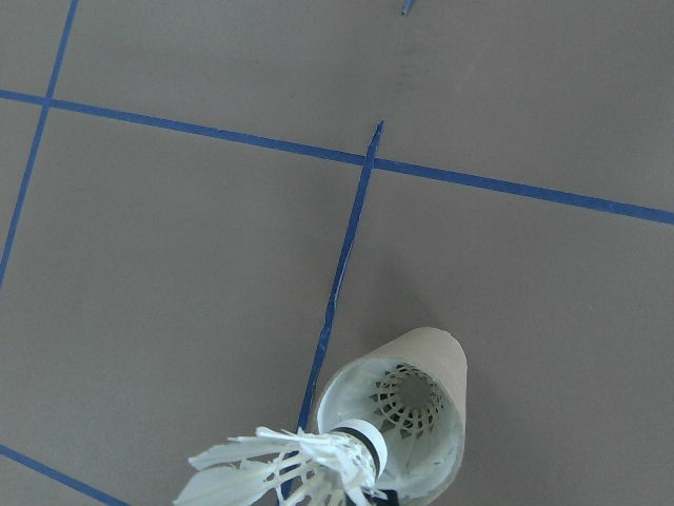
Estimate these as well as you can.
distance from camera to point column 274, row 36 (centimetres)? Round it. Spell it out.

fifty centimetres

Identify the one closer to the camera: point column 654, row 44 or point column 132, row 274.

point column 654, row 44

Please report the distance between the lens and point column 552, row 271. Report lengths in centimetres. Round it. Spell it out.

forty-one centimetres

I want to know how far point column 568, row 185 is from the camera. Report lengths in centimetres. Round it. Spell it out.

forty-one centimetres

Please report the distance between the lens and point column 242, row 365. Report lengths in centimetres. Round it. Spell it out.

forty-eight centimetres

